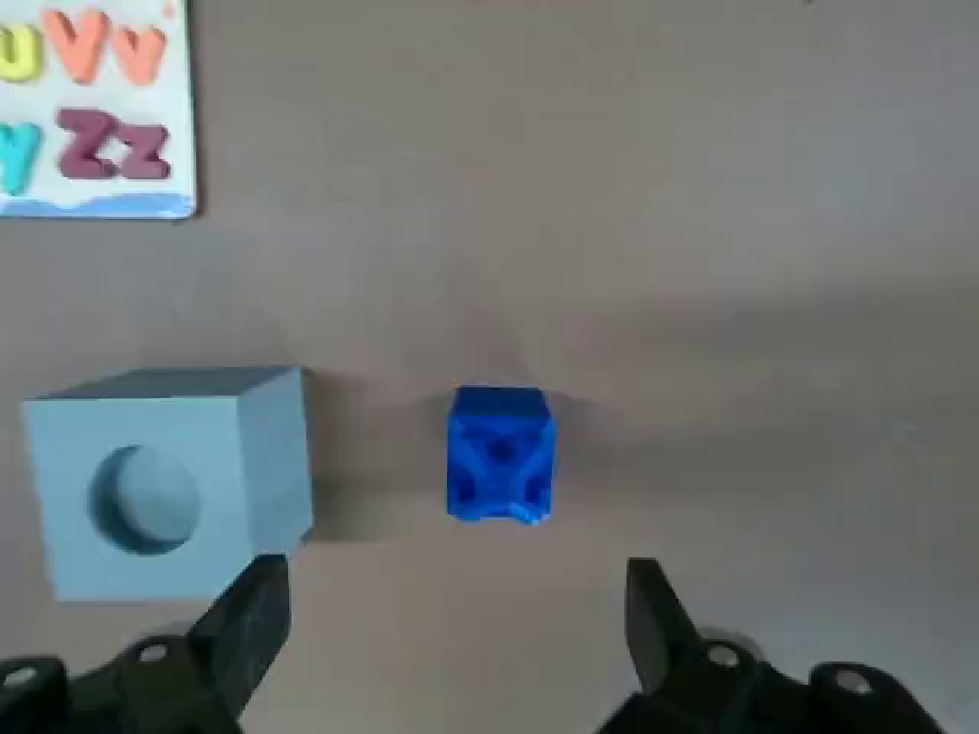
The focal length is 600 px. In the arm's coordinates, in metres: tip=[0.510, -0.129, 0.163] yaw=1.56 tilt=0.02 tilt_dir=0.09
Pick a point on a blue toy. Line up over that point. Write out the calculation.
Blue toy: at (499, 453)
Going straight down, the gripper lands at: (475, 468)
Offset right in the image ≈ 0.010 m
Offset up in the image ≈ 0.005 m
Image right, in the arm's axes = (cos(yaw), sin(yaw)) = (cos(1.56), sin(1.56)) = (0.011, 1.000)
Image up, in the arm's axes = (-sin(yaw), cos(yaw)) = (-1.000, 0.011)
Move = offset right × image right + offset up × image up = 0.010 × (0.011, 1.000) + 0.005 × (-1.000, 0.011) = (-0.005, 0.010) m
Goal = tip + move = (0.510, -0.129) + (-0.005, 0.010) = (0.505, -0.119) m
Length of the move = √((-0.005)² + 0.010²) = 0.011 m
Lined up to begin with (within 0.02 m)? 0.011 < 0.02, so yes
